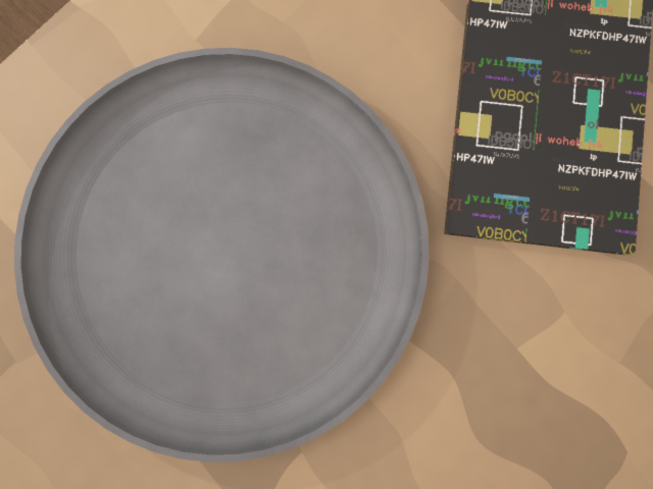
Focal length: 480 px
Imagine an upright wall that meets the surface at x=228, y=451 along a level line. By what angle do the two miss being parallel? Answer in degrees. 27
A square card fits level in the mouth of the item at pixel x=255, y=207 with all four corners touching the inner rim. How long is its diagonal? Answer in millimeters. 265
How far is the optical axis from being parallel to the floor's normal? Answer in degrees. 4
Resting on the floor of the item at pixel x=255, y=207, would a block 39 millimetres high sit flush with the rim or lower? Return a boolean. False
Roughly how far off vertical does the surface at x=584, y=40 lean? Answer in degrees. 90
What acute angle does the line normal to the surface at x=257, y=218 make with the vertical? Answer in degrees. 0
